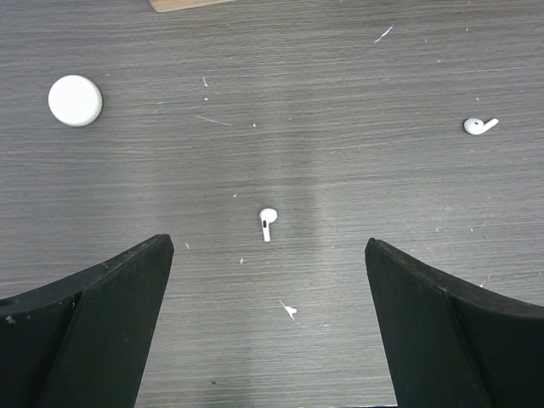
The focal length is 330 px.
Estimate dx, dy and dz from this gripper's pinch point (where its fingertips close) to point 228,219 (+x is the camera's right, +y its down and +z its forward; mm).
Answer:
(-42, -3, 183)

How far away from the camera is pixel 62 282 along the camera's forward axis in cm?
9.0

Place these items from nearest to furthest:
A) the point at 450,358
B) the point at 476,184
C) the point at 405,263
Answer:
1. the point at 450,358
2. the point at 405,263
3. the point at 476,184

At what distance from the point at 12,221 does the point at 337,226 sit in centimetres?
33.1

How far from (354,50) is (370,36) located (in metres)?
0.021

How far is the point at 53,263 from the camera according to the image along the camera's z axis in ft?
1.101

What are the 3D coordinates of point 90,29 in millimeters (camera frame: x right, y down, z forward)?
(-186, -181, 337)

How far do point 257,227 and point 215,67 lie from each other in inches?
6.56

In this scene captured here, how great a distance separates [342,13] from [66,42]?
284mm

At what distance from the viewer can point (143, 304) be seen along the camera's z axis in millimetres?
117

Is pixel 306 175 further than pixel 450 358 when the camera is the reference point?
Yes

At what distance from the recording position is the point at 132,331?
108 millimetres

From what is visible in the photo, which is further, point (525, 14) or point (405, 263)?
point (525, 14)

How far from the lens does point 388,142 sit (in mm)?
331

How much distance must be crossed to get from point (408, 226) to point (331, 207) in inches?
3.12

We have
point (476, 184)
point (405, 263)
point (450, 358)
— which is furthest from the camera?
point (476, 184)

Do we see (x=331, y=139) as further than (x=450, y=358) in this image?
Yes

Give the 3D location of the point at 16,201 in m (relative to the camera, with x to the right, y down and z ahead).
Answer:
(-0.262, -0.004, 0.337)

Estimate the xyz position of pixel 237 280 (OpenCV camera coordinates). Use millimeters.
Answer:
(-34, 74, 332)

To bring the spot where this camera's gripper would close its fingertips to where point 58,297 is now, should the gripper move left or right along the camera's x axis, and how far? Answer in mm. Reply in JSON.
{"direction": "left", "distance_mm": 48}

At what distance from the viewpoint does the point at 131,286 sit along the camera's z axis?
4.18 inches

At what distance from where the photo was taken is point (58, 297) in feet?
0.251

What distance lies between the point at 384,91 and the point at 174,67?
213 mm

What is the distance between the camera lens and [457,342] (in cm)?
7.6

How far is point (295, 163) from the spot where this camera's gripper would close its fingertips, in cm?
19.4

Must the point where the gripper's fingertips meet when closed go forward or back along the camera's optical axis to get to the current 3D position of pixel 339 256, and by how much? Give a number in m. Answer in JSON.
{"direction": "forward", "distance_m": 0.181}

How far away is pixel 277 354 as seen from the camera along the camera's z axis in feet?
1.085
